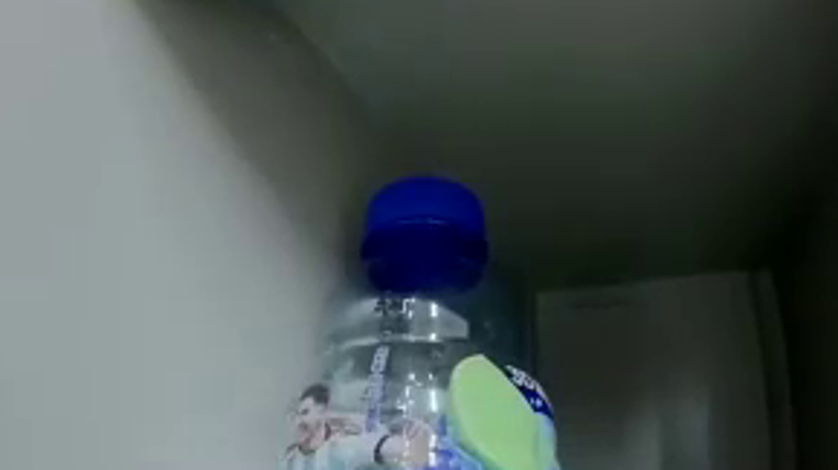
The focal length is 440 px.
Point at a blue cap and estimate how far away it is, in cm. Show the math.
Position in the image: (424, 227)
Edges: (363, 235), (485, 235)
Span in pixels = 485 - 363 = 122 px
True span ≈ 3.2 cm
Depth = focal length · true span / span in pixels = 440 · 3.2 / 122 = 11.5 cm
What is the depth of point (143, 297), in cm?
8.9
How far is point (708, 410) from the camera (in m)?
0.286
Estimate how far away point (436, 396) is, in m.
0.085
